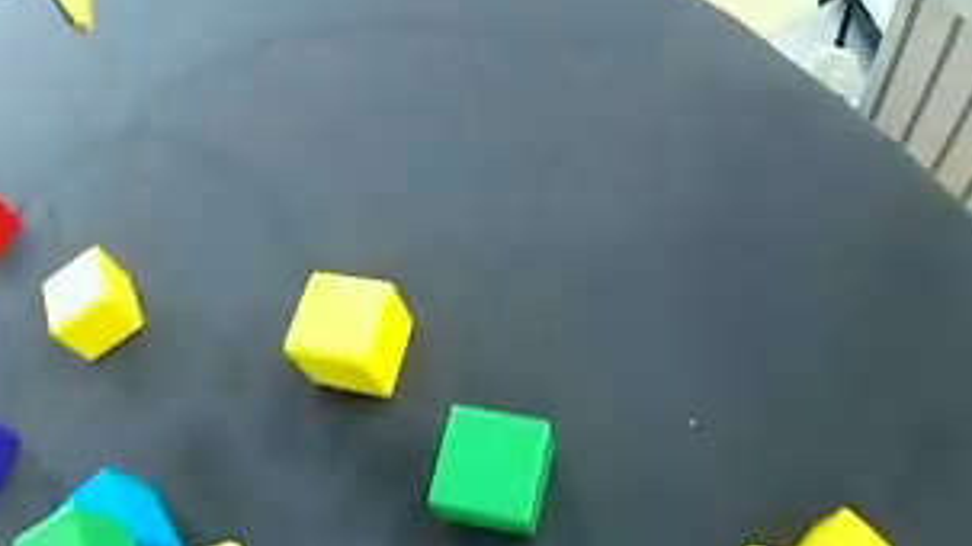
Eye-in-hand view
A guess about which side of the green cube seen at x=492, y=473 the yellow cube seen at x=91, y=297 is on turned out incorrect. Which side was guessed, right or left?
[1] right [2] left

1

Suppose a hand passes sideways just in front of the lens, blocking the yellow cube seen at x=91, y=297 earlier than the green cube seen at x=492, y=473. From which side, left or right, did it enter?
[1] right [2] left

2

